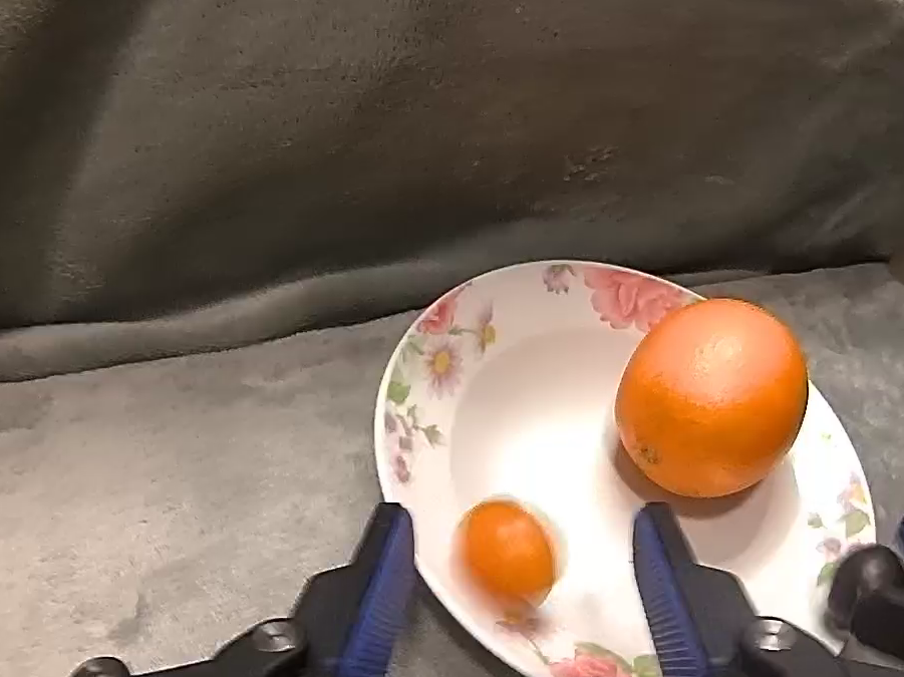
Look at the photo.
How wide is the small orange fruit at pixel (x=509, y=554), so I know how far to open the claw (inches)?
About 0.9 in

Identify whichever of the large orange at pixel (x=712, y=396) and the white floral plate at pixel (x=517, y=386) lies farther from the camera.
The white floral plate

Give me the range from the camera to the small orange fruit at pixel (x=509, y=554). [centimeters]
About 13.9 cm

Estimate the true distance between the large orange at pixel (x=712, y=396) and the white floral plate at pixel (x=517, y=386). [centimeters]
About 7.2 cm

